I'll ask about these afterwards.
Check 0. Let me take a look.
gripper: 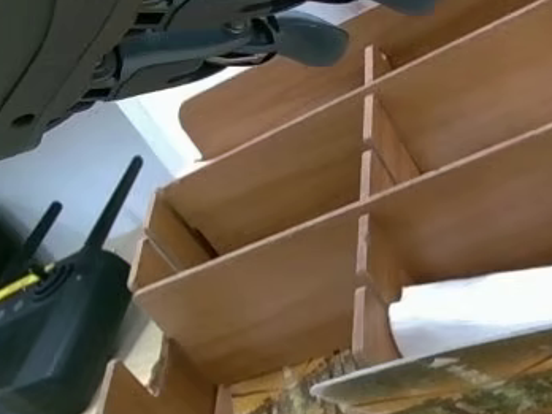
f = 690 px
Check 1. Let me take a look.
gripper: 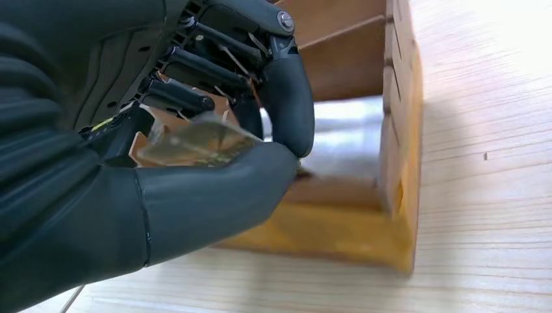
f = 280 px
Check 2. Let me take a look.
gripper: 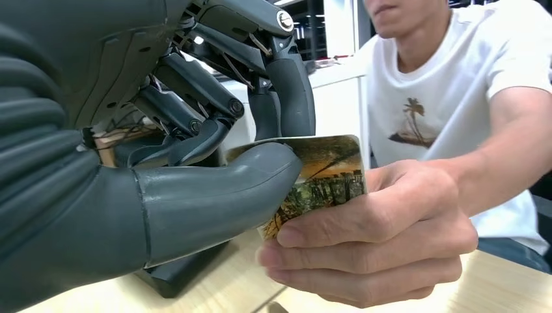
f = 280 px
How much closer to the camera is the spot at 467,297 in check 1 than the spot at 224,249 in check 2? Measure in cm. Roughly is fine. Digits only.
30

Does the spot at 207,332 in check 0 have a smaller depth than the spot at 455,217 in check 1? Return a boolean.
False

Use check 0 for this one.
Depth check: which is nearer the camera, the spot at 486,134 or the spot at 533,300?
spot at 533,300

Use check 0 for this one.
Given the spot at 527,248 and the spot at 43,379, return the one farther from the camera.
spot at 43,379

